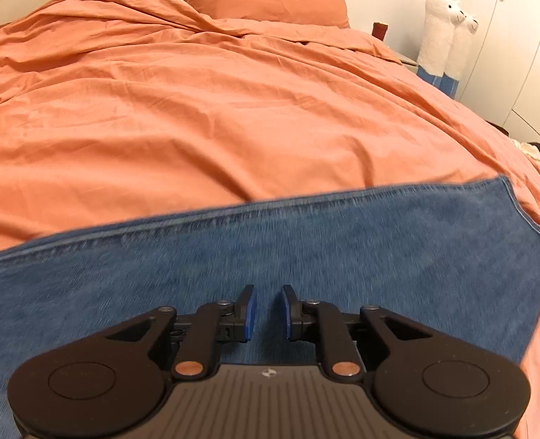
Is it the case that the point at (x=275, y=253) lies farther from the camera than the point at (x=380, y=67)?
no

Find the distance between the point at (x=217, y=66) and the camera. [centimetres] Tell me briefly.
Maybe 37 cm.

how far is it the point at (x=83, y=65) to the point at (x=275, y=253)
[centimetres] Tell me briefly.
Somewhere around 50 cm.

